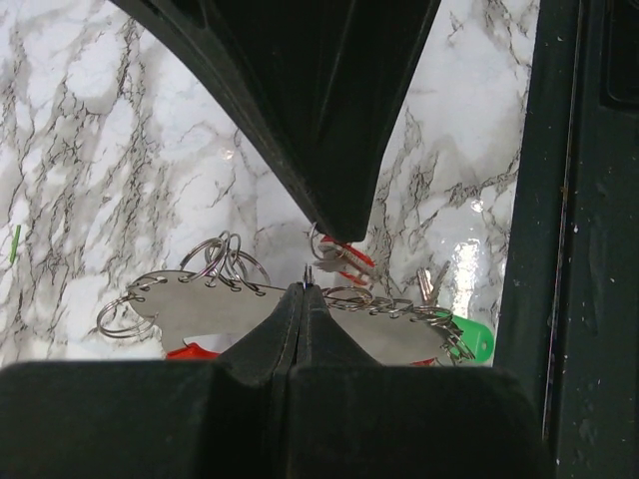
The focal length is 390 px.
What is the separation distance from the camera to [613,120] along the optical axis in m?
0.269

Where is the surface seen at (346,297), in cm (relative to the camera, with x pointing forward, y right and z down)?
(17.5, 1.1, 2.4)

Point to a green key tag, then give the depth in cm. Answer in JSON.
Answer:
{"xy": [471, 339], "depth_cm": 22.1}

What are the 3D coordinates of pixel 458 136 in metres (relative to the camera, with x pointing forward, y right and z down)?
(0.272, 0.096, -0.076)

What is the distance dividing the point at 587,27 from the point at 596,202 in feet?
0.481

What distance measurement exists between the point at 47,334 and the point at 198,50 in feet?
0.785

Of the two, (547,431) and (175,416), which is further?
(547,431)

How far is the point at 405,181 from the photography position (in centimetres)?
26.5

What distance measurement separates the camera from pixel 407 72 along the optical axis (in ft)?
0.357

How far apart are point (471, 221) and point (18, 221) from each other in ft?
1.032

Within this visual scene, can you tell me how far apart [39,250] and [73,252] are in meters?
0.025

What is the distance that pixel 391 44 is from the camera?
10.6 centimetres

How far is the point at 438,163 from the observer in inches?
10.51

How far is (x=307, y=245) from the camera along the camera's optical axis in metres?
0.256

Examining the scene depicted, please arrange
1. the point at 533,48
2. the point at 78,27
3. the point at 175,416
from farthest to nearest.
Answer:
the point at 78,27 → the point at 533,48 → the point at 175,416

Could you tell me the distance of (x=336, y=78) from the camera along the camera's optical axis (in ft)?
0.336

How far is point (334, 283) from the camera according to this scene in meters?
0.248

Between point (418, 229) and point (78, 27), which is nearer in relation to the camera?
point (418, 229)
